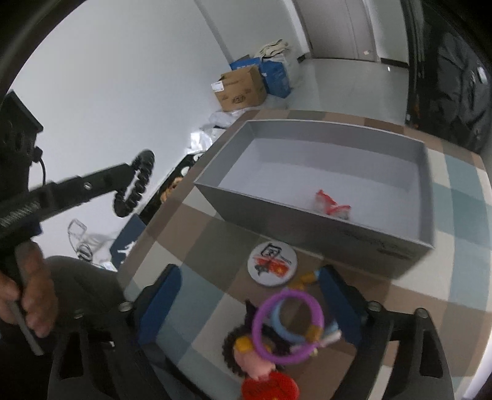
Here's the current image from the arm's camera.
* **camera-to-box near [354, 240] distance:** 0.105 m
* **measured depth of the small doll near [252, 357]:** 0.102 m
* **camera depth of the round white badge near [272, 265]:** 0.149 m
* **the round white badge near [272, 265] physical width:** 0.042 m
